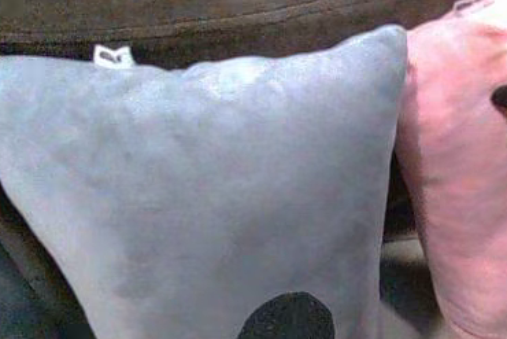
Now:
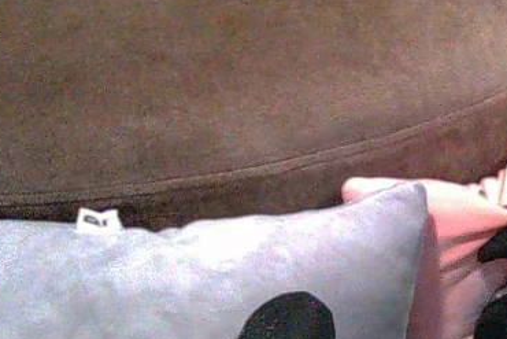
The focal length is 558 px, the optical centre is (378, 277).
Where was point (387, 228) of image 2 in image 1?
[371, 70]
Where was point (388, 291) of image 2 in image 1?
[372, 129]
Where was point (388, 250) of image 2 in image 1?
[370, 87]
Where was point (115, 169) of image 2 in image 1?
[125, 11]
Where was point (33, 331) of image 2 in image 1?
[64, 151]
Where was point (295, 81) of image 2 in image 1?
out of view
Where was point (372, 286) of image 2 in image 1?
[357, 123]
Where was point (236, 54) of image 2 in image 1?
out of view
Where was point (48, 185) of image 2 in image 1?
[65, 25]
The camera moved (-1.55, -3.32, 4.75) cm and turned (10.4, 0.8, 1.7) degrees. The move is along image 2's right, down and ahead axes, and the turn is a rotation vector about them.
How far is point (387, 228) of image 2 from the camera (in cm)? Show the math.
In image 1: (371, 70)
Lens distortion: small
Without the rotation = (371, 70) rotated by (-10.4, -0.8, -1.7) degrees = (359, 179)
Disparity in y = 179 - 228 = -49 px
Pixels from centre = 179 - 277 = -98 px
Depth = (focal length · move down - pixels from centre · move ahead) / disparity = (558 · (-3.32) - (-98) · 4.75) / (-49) = (-1852.56 - (-465.5)) / (-49) = -1387.06 / (-49) = 28.3 cm
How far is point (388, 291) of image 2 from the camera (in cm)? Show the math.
In image 1: (372, 129)
Lens distortion: small
Without the rotation = (372, 129) rotated by (-10.4, -0.8, -1.7) degrees = (362, 234)
Disparity in y = 234 - 291 = -57 px
Pixels from centre = 234 - 277 = -43 px
Depth = (focal length · move down - pixels from centre · move ahead) / disparity = (558 · (-3.32) - (-43) · 4.75) / (-57) = (-1852.56 - (-204.25)) / (-57) = -1648.31 / (-57) = 28.9 cm
